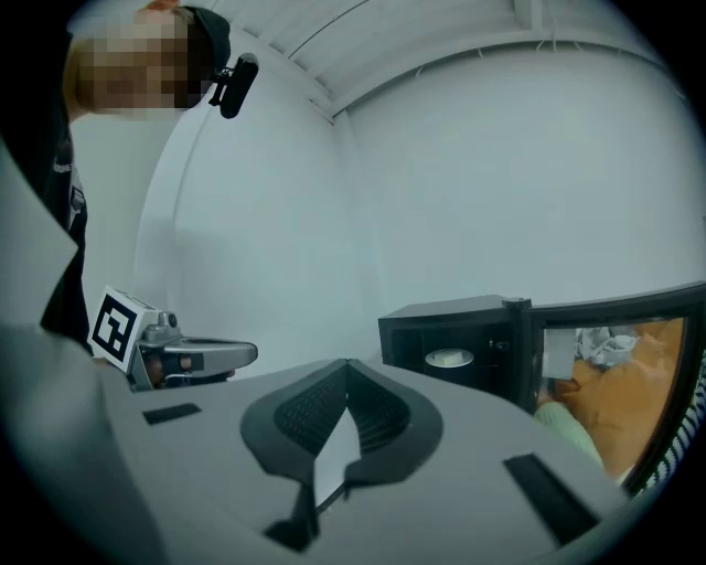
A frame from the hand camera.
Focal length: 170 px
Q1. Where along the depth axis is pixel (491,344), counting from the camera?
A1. Roughly 35.7 cm from the viewpoint.

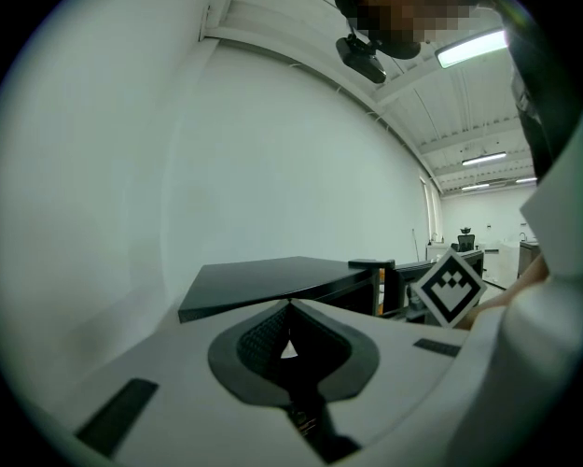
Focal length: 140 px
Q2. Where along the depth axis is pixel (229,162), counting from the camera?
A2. Roughly 63.5 cm from the viewpoint.

